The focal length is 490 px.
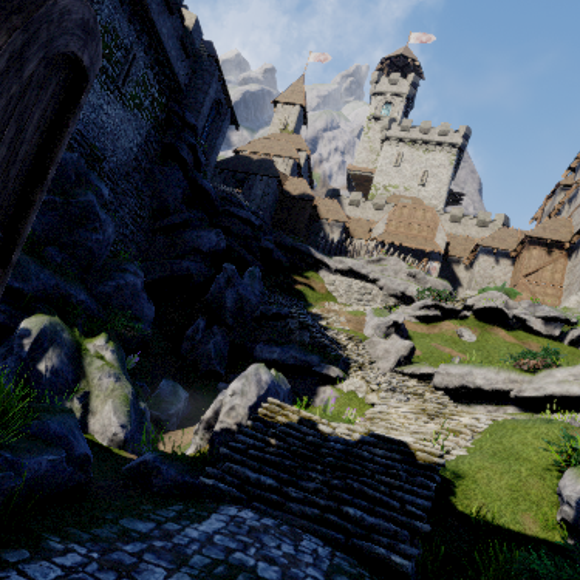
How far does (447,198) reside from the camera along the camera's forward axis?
2942 inches

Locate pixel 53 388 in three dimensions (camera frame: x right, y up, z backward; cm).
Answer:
(-584, -244, -1137)

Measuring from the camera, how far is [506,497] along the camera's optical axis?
10.9 meters

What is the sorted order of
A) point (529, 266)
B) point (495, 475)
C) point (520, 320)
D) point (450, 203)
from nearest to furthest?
point (495, 475) → point (520, 320) → point (529, 266) → point (450, 203)

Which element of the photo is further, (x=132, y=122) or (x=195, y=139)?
(x=195, y=139)

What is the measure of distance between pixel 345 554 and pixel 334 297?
30.2m

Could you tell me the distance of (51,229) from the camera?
16.9 metres

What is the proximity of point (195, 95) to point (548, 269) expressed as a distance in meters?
30.0

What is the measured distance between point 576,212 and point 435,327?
23.0 metres

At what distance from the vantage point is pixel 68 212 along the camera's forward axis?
17.5 m

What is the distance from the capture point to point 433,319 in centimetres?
2999

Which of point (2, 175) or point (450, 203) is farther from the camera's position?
point (450, 203)

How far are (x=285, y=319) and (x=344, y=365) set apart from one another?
464 cm

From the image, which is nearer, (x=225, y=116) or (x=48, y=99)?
(x=48, y=99)

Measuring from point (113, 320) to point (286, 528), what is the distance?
40.3 ft

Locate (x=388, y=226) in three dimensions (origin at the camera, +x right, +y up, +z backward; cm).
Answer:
(885, 573, -4841)

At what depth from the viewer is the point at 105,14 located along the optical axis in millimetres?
22276

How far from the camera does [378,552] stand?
24.1 ft

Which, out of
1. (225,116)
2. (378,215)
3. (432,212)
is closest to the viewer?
(225,116)

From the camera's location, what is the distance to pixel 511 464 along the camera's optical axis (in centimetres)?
1198

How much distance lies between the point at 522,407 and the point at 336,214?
3289 centimetres

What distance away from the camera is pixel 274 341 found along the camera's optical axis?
76.9ft

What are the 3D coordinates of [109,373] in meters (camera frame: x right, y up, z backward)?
(-5.13, -2.37, -13.29)
